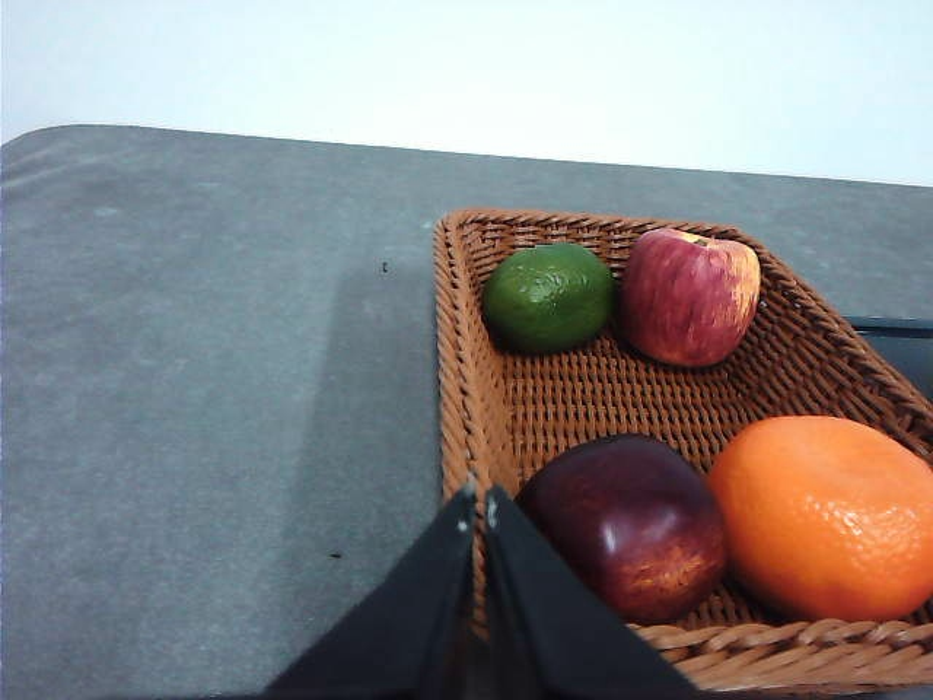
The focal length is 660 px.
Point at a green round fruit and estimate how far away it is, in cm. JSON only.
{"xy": [551, 295], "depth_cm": 33.5}
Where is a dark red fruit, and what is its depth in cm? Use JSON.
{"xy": [629, 525], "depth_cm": 19.5}
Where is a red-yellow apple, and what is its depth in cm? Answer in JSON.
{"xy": [690, 295], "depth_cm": 33.1}
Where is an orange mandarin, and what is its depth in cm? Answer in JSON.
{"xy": [828, 515], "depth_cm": 20.6}
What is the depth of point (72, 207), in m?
0.498
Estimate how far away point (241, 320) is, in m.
0.390
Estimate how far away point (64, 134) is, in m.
0.637
